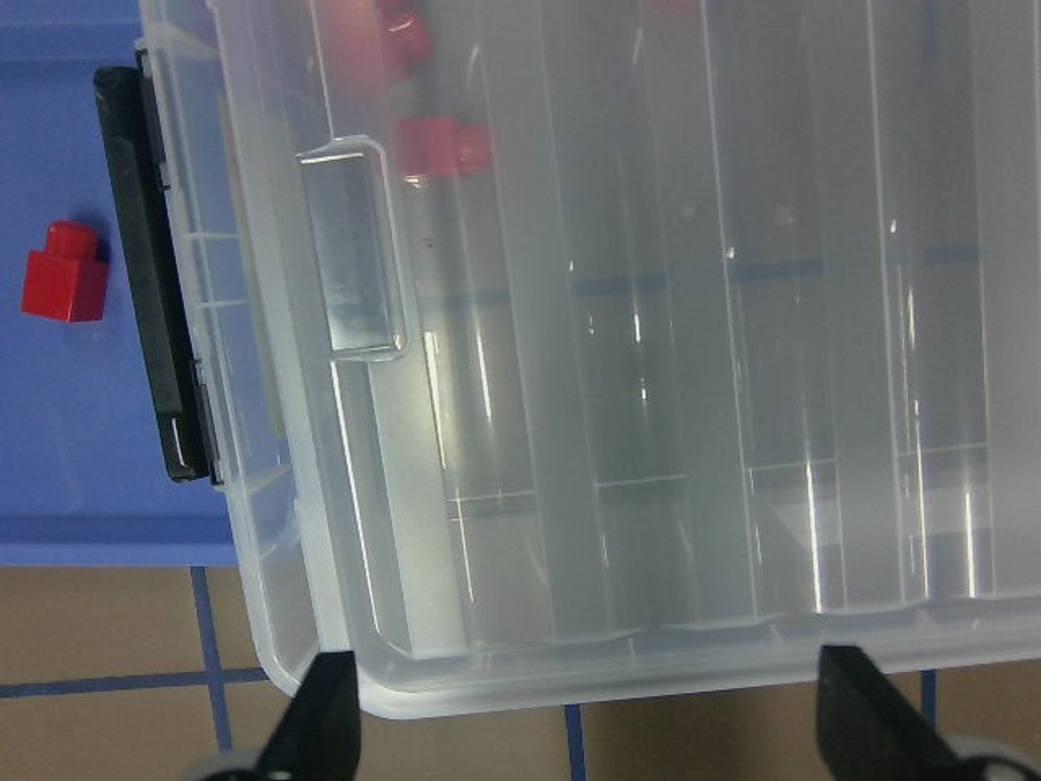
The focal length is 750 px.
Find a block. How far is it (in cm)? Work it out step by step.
Position in the image: (65, 272)
Edge pixels: (59, 320), (75, 222)
Apparent span = sqrt((75 - 59)^2 + (320 - 222)^2) = 99 px
Real span: about 5.9 cm
Distance = focal length * real span / apparent span = 750 * 5.9 / 99 = 44.7 cm
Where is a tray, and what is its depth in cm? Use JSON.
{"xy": [65, 472], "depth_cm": 48.5}
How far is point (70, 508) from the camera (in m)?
0.488
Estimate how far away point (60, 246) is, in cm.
44.1
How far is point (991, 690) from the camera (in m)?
0.505
